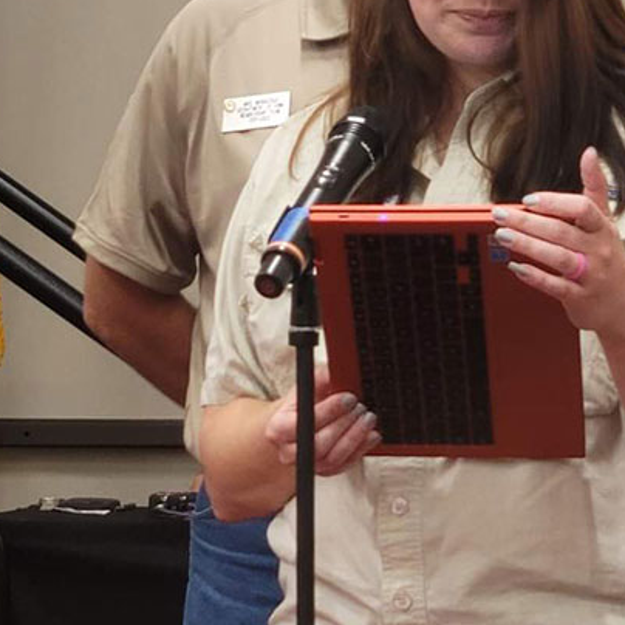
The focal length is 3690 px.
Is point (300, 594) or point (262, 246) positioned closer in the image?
point (300, 594)

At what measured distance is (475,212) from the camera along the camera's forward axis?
224cm

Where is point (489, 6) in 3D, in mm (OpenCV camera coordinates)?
(129, -223, 2691)

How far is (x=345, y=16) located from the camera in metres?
4.08

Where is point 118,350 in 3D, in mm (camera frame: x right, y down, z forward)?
(-243, 48, 4621)

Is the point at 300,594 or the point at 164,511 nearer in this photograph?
the point at 300,594

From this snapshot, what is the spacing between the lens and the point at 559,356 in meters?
2.40

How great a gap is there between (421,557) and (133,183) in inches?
73.6

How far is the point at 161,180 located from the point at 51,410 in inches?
121

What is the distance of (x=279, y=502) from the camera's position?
281cm

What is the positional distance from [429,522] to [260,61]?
5.48 ft

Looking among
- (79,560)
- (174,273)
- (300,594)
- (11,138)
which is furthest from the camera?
(11,138)

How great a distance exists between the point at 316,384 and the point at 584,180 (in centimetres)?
31

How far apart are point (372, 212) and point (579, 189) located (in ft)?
1.23

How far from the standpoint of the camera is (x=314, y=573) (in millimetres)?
2529

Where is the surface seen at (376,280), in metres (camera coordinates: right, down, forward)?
(0.04, -0.02, 2.34)

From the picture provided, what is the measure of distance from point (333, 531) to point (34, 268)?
2.69 metres

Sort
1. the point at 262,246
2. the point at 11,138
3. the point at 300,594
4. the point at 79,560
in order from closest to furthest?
the point at 300,594 → the point at 262,246 → the point at 79,560 → the point at 11,138

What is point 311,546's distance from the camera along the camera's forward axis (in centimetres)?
232

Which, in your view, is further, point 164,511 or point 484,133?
point 164,511

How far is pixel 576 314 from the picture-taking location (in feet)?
7.55

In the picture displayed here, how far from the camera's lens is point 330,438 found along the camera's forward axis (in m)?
2.47

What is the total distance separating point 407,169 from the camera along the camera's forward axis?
108 inches
